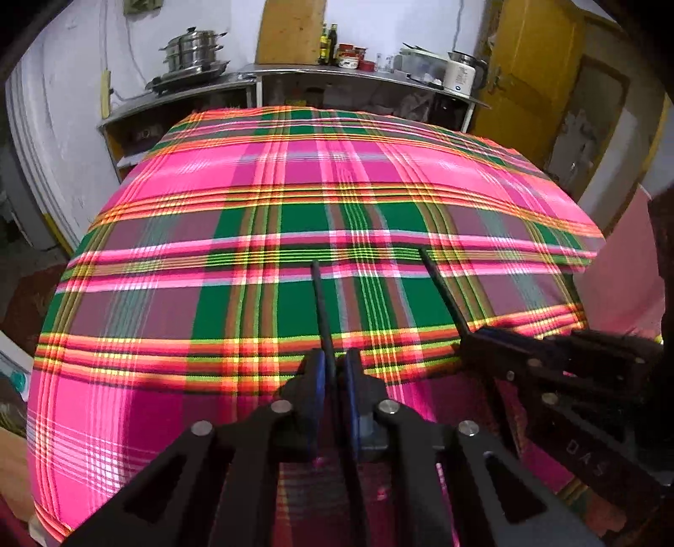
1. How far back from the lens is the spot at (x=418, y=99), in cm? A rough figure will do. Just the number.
111
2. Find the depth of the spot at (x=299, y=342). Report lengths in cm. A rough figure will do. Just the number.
13
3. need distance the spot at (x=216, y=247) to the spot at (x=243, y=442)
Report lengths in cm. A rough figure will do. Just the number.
13
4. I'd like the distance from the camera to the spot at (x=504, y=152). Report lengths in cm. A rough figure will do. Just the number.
41
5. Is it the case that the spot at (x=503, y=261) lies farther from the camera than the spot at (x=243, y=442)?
yes
